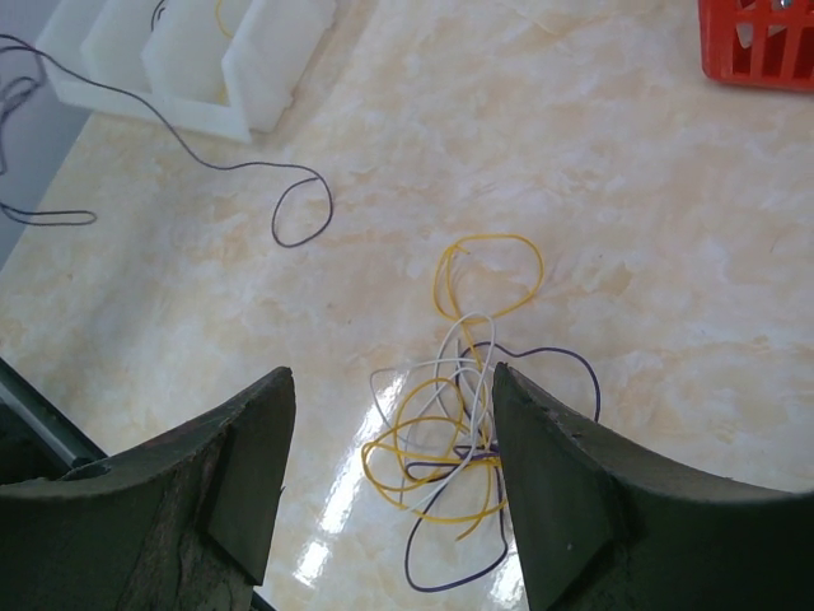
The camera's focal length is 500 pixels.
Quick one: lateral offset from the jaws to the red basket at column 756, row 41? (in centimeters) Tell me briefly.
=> Best guess: 18.6 cm to the right.
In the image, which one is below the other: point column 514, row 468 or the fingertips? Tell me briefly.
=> In the image, point column 514, row 468 is below the fingertips.
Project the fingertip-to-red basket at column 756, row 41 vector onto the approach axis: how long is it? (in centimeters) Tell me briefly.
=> That'd be 19.0 cm.
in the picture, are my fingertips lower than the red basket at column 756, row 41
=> Yes.
